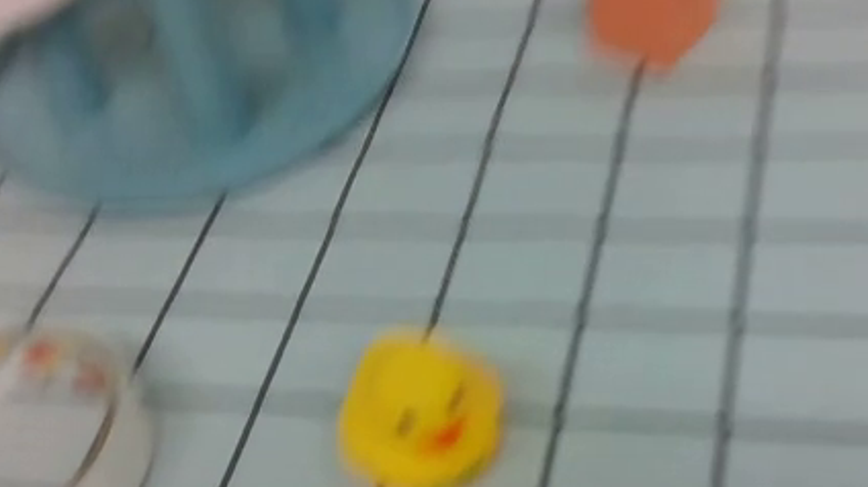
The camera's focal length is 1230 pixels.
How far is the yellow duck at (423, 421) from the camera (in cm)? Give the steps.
Real size ≈ 4.6 cm
Edges: (352, 382), (491, 459)
Size in the image = √((491 − 352)² + (459 − 382)²) = 159 px
Distance = focal length × real size ÷ size in the image = 1230 × 4.6 ÷ 159 = 35.6 cm
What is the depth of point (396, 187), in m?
0.45
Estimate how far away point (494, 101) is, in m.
0.47
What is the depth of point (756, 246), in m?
0.40
